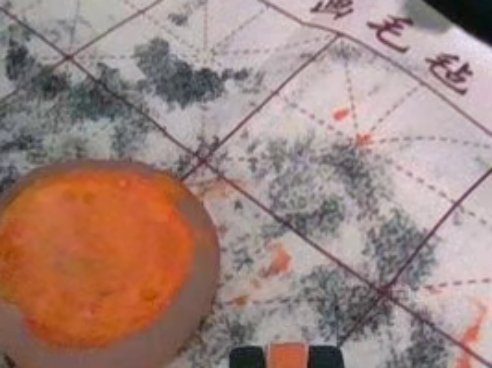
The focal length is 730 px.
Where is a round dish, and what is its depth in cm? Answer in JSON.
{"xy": [121, 361], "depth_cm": 25.3}
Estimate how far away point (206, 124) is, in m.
0.341
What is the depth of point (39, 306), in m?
0.265
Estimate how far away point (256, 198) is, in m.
0.314
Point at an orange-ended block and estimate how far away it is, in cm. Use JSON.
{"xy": [285, 357], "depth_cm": 15.2}
